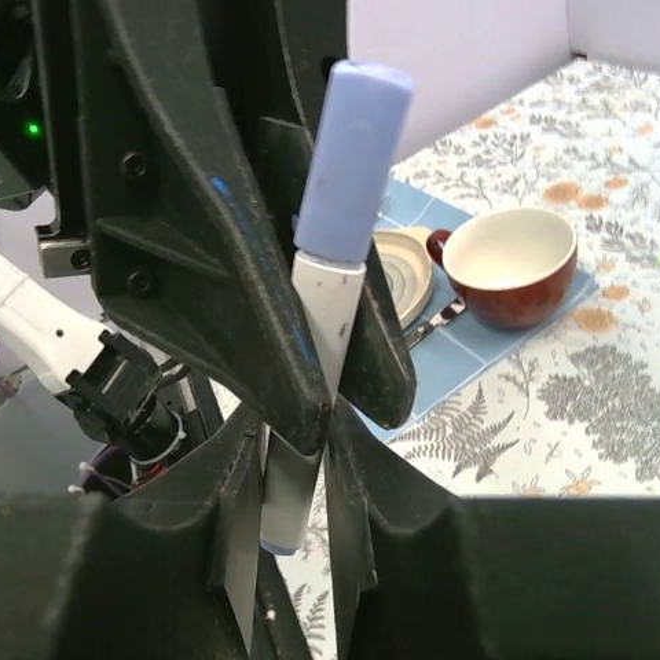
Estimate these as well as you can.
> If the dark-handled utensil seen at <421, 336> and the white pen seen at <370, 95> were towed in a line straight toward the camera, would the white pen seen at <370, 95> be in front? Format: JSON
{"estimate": "yes"}
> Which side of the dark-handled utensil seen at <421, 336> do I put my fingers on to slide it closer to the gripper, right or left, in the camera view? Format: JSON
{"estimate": "right"}
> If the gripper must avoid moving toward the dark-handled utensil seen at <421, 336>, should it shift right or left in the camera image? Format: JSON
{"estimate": "left"}
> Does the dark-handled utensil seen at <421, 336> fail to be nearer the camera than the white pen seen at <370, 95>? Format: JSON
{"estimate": "yes"}
